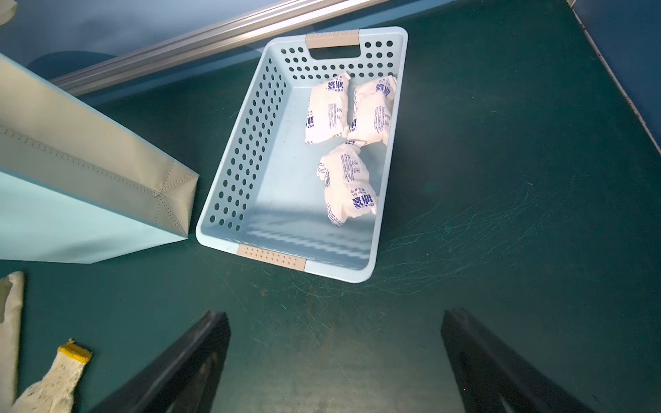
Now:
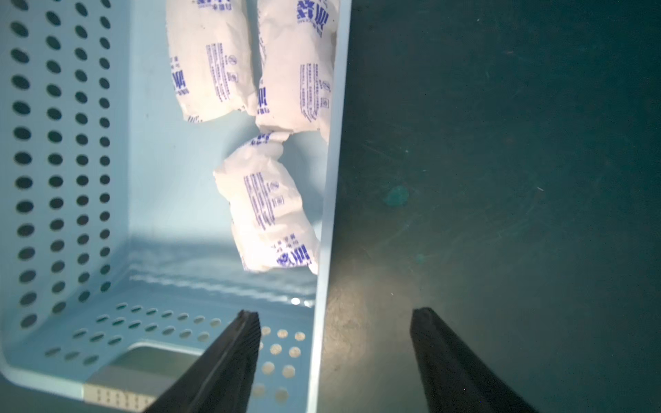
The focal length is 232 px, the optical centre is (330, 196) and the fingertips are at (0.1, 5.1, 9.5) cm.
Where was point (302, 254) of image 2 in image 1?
[368, 199]
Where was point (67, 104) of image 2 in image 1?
[258, 126]
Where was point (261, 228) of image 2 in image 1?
[346, 180]
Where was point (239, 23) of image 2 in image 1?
[345, 97]
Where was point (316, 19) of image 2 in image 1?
[384, 91]
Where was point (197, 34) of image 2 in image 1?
[325, 100]
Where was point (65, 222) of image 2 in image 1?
[239, 178]
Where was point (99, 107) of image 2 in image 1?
[266, 132]
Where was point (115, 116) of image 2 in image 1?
[270, 139]
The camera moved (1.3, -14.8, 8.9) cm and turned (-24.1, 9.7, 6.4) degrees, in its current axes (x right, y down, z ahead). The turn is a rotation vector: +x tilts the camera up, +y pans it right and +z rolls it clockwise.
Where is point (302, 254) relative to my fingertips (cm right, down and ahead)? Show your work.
Same point in image 1: (368, 199)
Lens distortion: small
With the camera's turn undone = (368, 199) rotated by (24.1, -9.7, -6.4) degrees = (324, 94)
Shift in y = 94 - 254 = -160 px
Pixels from centre = 94 - 196 = -102 px
Depth = (focal length * move down - pixels from centre * move ahead) / shift = (232 * (-14.8) - (-102) * 8.9) / (-160) = (-3433.6 - (-907.8)) / (-160) = -2525.8 / (-160) = 15.8 cm
Right of the camera ≈ -1.9 cm
Down from the camera ≈ 3.7 cm
Offset = (right, down, depth) - fingertips = (-1.9, 3.7, 15.8) - (0.1, 5.1, 9.5) = (-2.0, -1.4, 6.3) cm
Between the fingers? no
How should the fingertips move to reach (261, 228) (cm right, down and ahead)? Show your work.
Same point in image 1: (346, 180)
Lens distortion: small
With the camera's turn undone = (346, 180) rotated by (24.1, -9.7, -6.4) degrees = (297, 72)
Shift in y = 72 - 228 = -156 px
Pixels from centre = 72 - 196 = -124 px
Depth = (focal length * move down - pixels from centre * move ahead) / shift = (232 * (-14.8) - (-124) * 8.9) / (-156) = (-3433.6 - (-1103.6)) / (-156) = -2330 / (-156) = 14.9 cm
Right of the camera ≈ -4.4 cm
Down from the camera ≈ 1.9 cm
Offset = (right, down, depth) - fingertips = (-4.4, 1.9, 14.9) - (0.1, 5.1, 9.5) = (-4.5, -3.2, 5.4) cm
Between the fingers? no
